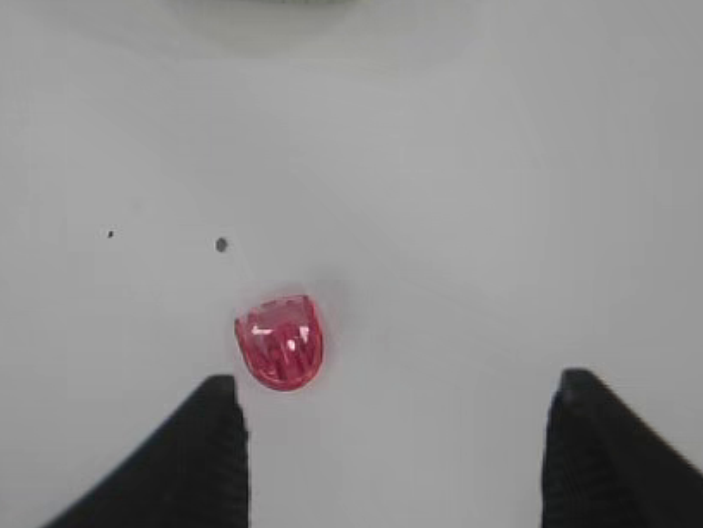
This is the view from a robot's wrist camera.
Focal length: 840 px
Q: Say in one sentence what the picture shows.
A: The picture shows a small glossy red object on a pale surface, seen from above with a gripper's two dark fingers in view.
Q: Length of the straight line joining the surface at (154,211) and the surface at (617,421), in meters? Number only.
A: 0.327
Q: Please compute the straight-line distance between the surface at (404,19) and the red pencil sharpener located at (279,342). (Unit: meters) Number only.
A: 0.168
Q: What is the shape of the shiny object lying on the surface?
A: Rounded, with one flatter side
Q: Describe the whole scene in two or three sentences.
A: A small, shiny, see-through red object lies on a plain pale surface, with two dark specks near it. Two dark gripper fingers reach in from the bottom of the view. The edge of something else just shows at the top.
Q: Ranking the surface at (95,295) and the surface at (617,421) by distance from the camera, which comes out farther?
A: surface at (95,295)
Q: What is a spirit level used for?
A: It is used to check whether a surface is perfectly horizontal or vertical.
